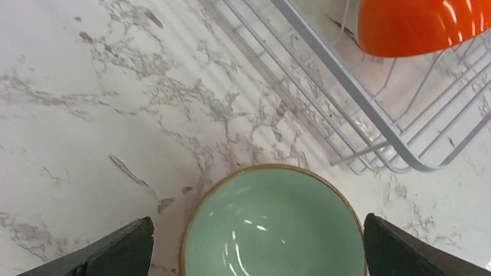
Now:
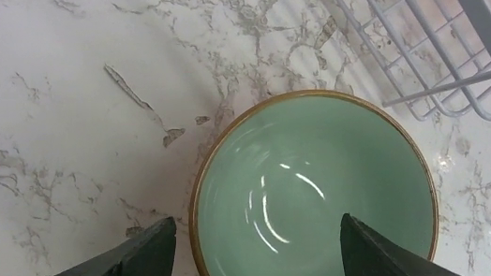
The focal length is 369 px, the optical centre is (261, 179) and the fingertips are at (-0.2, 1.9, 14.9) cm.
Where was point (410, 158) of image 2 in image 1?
[342, 207]
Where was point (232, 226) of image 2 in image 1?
[213, 269]
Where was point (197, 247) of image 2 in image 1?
out of view
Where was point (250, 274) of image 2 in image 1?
out of view
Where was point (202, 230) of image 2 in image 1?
[189, 273]
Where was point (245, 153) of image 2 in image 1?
[219, 213]
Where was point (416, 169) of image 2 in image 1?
[347, 215]
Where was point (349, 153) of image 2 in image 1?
[297, 208]
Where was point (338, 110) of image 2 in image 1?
[285, 177]
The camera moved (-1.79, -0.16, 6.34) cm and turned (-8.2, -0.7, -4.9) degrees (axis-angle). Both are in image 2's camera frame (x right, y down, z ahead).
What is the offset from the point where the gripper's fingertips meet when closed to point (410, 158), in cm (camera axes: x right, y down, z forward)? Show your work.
In image 1: (342, 207)
Lens distortion: small
With the camera's turn undone = (342, 207) rotated by (8.2, 0.7, 4.9) degrees = (346, 161)
Disparity in x = 346 - 410 = -64 px
Pixels from centre = 346 - 261 = 85 px
Depth = (focal length · move right - pixels from centre · move ahead) / disparity = (369 · (-1.79) - 85 · 6.34) / (-64) = (-660.51 - 538.9) / (-64) = -1199.41 / (-64) = 18.7 cm
Right of the camera = (x - centre x) · depth / focal length = (410 - 261) · 18.7 / 369 = 7.6 cm
Down from the camera = (y - centre y) · depth / focal length = (158 - 179) · 18.7 / 369 = -1.1 cm
From the fingertips = (right, down, depth) - fingertips = (7.6, -1.1, 18.7) - (-0.2, 1.9, 14.9) = (7.8, -3.0, 3.8) cm
Between the fingers? no
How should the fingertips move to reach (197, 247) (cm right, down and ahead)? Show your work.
In image 1: out of view, so can't triangulate
Depth ≈ 15.5 cm
Right of the camera = (x - centre x) · depth / focal length = (197 - 261) · 15.5 / 369 = -2.7 cm
Down from the camera = (y - centre y) · depth / focal length = (247 - 179) · 15.5 / 369 = 2.9 cm
From the fingertips = (right, down, depth) - fingertips = (-2.7, 2.9, 15.5) - (-0.2, 1.9, 14.9) = (-2.5, 1.0, 0.6) cm
Between the fingers? maybe
